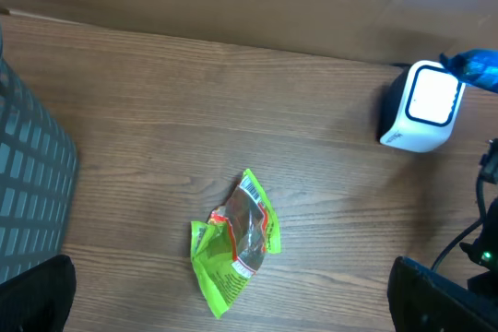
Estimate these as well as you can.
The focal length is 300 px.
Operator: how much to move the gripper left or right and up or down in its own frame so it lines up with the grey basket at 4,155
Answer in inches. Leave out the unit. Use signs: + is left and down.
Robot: +8.2, +1.5
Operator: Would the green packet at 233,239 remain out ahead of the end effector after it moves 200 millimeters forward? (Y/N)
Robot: Y
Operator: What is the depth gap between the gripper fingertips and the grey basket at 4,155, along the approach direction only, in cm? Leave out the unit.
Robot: 18.0
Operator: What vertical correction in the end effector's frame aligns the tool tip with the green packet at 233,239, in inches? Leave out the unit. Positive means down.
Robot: +7.6
